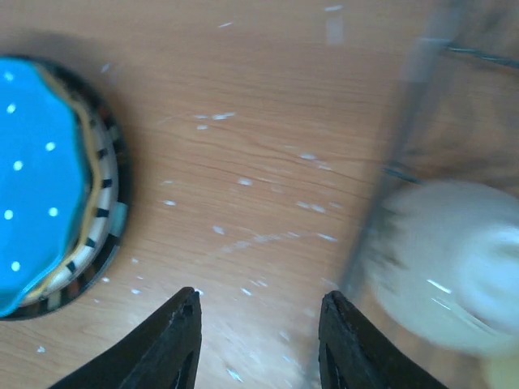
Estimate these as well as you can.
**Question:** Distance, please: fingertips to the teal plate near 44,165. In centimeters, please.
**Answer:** Something like 21.5 centimeters.

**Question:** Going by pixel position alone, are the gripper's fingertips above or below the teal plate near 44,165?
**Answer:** In the picture, the gripper's fingertips are below the teal plate near 44,165.

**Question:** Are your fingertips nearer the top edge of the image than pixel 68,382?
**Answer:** Yes.

